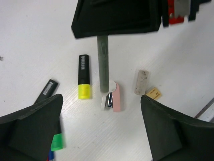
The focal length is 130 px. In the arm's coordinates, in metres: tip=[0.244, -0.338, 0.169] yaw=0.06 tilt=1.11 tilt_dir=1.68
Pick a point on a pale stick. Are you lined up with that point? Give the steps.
Pale stick: pixel (104, 64)
Going straight down, the gripper lands at: (109, 104)
Offset right in the picture ≈ 0.006 m, after correcting for the viewing angle (in raw pixels, the point is left of the landing spot)
Offset up in the picture ≈ 0.031 m
Picture right, in the arm's axes = (cos(yaw), sin(yaw)) = (cos(0.06), sin(0.06)) = (0.998, 0.060)
Picture up, in the arm's axes = (-sin(yaw), cos(yaw)) = (-0.060, 0.998)
Move = offset right × picture right + offset up × picture up = 0.006 × (0.998, 0.060) + 0.031 × (-0.060, 0.998) = (0.004, 0.031) m
Target = tip + move = (0.244, -0.338) + (0.004, 0.031) = (0.248, -0.307) m
Length of the move = √(0.004² + 0.031²) = 0.031 m
Lined up (within 0.02 m)? 0.031 ≥ 0.02, so no
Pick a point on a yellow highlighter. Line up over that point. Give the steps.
Yellow highlighter: pixel (84, 78)
Going straight down, the gripper lands at: (109, 104)
Offset right in the picture ≈ -0.056 m
Offset up in the picture ≈ 0.057 m
Picture right, in the arm's axes = (cos(yaw), sin(yaw)) = (cos(0.06), sin(0.06)) = (0.998, 0.060)
Picture up, in the arm's axes = (-sin(yaw), cos(yaw)) = (-0.060, 0.998)
Move = offset right × picture right + offset up × picture up = -0.056 × (0.998, 0.060) + 0.057 × (-0.060, 0.998) = (-0.059, 0.054) m
Target = tip + move = (0.244, -0.338) + (-0.059, 0.054) = (0.185, -0.284) m
Length of the move = √((-0.059)² + 0.054²) = 0.080 m
Lined up before the move (within 0.02 m)? 0.080 ≥ 0.02, so no
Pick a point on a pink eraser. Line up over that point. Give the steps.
Pink eraser: pixel (117, 98)
Going straight down, the gripper lands at: (109, 104)
Offset right in the picture ≈ 0.017 m
Offset up in the picture ≈ 0.012 m
Picture right, in the arm's axes = (cos(yaw), sin(yaw)) = (cos(0.06), sin(0.06)) = (0.998, 0.060)
Picture up, in the arm's axes = (-sin(yaw), cos(yaw)) = (-0.060, 0.998)
Move = offset right × picture right + offset up × picture up = 0.017 × (0.998, 0.060) + 0.012 × (-0.060, 0.998) = (0.016, 0.013) m
Target = tip + move = (0.244, -0.338) + (0.016, 0.013) = (0.260, -0.325) m
Length of the move = √(0.016² + 0.013²) = 0.021 m
Lined up before the move (within 0.02 m)? 0.021 ≥ 0.02, so no
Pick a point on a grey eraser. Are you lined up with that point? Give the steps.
Grey eraser: pixel (142, 82)
Going straight down, the gripper lands at: (109, 104)
Offset right in the picture ≈ 0.071 m
Offset up in the picture ≈ 0.046 m
Picture right, in the arm's axes = (cos(yaw), sin(yaw)) = (cos(0.06), sin(0.06)) = (0.998, 0.060)
Picture up, in the arm's axes = (-sin(yaw), cos(yaw)) = (-0.060, 0.998)
Move = offset right × picture right + offset up × picture up = 0.071 × (0.998, 0.060) + 0.046 × (-0.060, 0.998) = (0.068, 0.050) m
Target = tip + move = (0.244, -0.338) + (0.068, 0.050) = (0.312, -0.288) m
Length of the move = √(0.068² + 0.050²) = 0.084 m
Lined up (within 0.02 m)? 0.084 ≥ 0.02, so no
